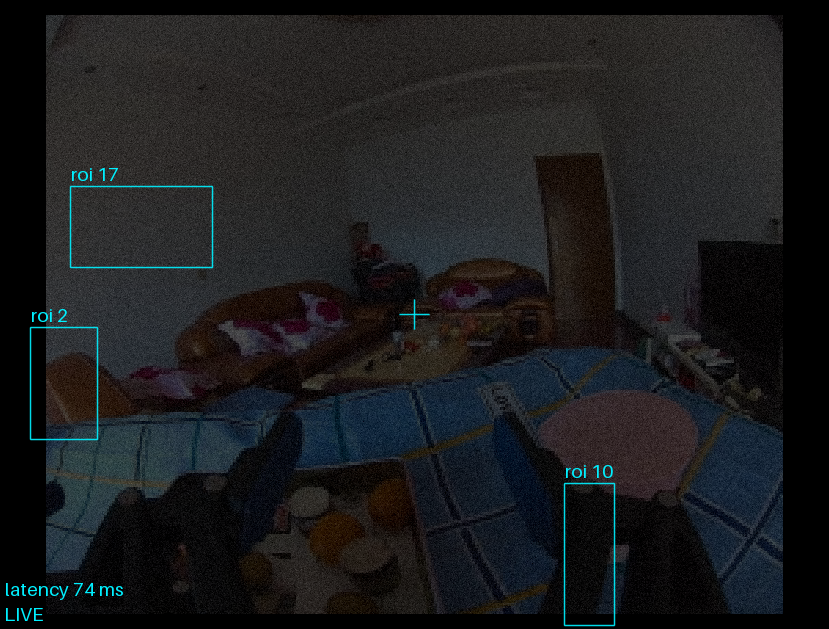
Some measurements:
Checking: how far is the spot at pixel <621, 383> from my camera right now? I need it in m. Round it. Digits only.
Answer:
0.3
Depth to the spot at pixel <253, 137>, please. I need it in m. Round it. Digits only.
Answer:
2.8
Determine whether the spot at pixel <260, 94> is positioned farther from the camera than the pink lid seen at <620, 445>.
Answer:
Yes
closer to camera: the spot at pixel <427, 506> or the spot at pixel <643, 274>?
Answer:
spot at pixel <427, 506>
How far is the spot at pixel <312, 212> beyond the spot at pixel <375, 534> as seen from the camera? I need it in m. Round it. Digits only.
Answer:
3.5
